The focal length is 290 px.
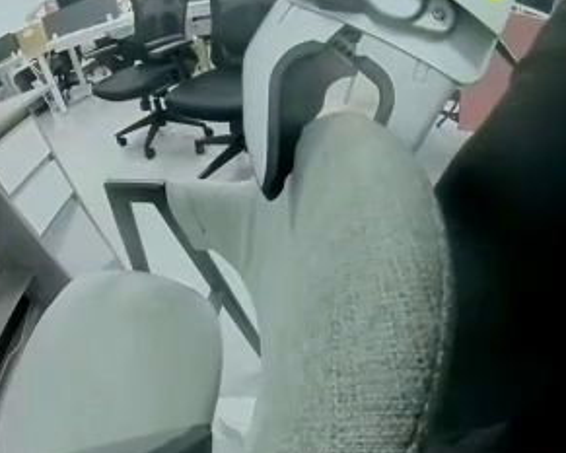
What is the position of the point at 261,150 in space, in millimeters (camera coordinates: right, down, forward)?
(-13, -46, 181)

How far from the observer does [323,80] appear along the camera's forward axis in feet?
0.582

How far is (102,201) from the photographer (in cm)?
150.2

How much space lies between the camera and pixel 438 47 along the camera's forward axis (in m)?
0.123

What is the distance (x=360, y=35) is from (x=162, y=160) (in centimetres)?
181.4

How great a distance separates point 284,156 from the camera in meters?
0.185

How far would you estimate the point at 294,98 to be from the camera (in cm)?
17.5

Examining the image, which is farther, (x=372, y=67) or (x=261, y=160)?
(x=261, y=160)

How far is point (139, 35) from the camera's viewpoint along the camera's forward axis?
1766mm

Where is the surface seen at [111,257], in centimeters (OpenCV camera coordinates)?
(-66.5, 10.1, 103.9)

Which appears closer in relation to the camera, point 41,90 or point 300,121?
point 300,121

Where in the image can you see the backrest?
(341, 360)

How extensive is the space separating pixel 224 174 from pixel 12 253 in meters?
1.051

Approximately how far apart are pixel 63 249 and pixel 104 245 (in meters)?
0.201

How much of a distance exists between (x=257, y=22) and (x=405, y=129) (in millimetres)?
1504

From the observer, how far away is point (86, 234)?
2.979 ft

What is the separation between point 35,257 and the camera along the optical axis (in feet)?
2.409
